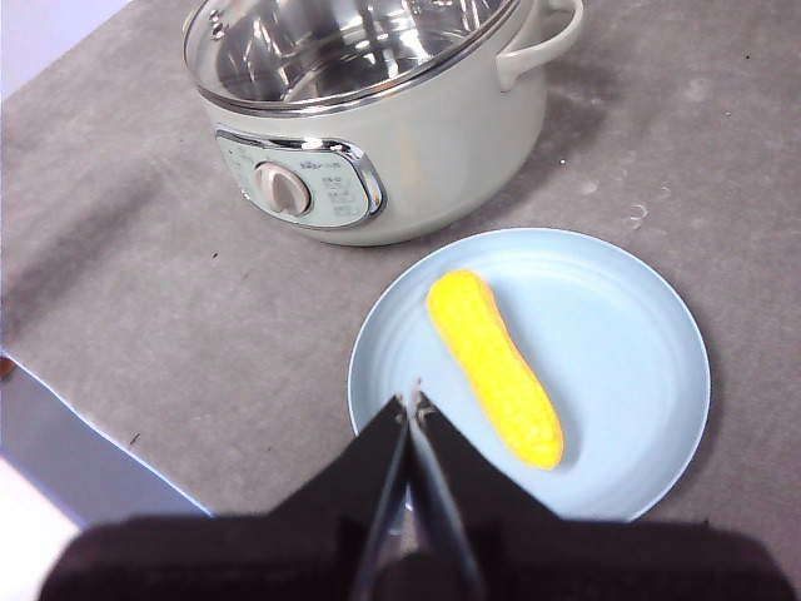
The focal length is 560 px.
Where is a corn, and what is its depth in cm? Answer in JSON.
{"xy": [493, 367], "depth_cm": 32.2}
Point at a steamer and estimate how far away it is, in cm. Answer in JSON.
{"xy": [412, 138], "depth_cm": 33.0}
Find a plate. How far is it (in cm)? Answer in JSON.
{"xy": [638, 338], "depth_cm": 33.7}
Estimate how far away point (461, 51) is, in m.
0.31
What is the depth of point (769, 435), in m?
0.29
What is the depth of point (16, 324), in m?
0.48
